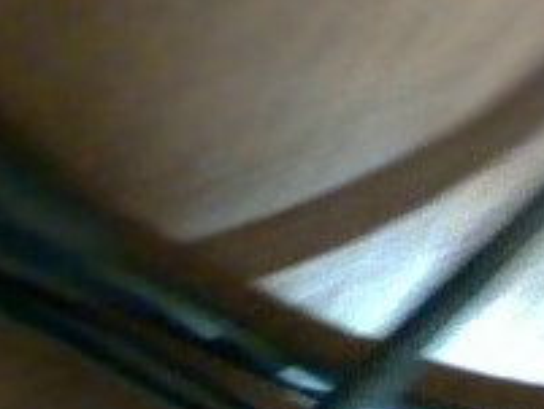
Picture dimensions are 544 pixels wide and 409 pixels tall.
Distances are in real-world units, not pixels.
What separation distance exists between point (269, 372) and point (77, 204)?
26 mm

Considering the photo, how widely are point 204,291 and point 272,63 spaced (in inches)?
0.90

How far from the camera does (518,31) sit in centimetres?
8.5

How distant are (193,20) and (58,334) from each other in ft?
0.107

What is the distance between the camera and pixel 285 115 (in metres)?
0.083

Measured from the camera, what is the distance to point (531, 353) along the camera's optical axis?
0.311 ft

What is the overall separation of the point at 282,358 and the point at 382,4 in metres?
0.036

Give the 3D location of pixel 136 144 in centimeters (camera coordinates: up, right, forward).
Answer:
(0.5, -1.2, 8.1)

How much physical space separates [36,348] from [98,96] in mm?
25

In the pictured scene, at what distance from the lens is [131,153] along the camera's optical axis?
81 mm

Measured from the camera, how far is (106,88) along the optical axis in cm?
7.9

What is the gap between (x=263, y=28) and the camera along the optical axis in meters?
0.081

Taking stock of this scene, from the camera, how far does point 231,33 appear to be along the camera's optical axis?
80mm

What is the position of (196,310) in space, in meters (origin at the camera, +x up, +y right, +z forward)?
(-0.011, -0.008, 0.087)

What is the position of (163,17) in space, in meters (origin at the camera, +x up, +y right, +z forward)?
(0.016, -0.010, 0.079)

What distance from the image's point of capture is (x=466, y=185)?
88 millimetres

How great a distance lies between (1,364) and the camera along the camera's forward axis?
0.084m
